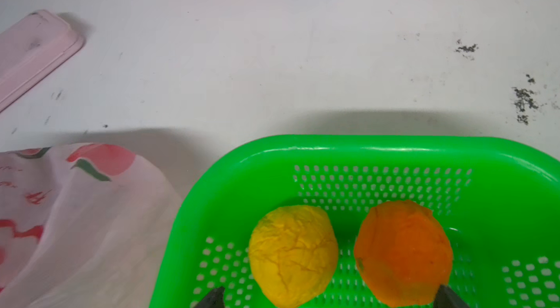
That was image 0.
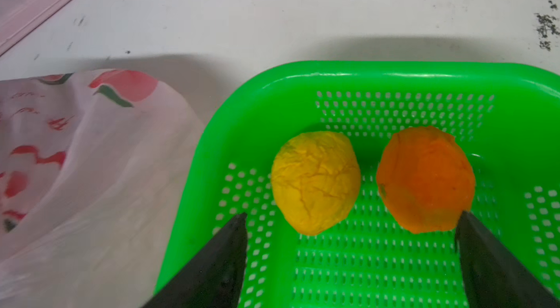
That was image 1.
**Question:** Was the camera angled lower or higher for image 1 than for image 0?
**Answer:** Lower.

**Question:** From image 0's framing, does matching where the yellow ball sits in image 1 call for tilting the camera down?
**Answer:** Yes.

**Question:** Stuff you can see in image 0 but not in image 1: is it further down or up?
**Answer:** Up.

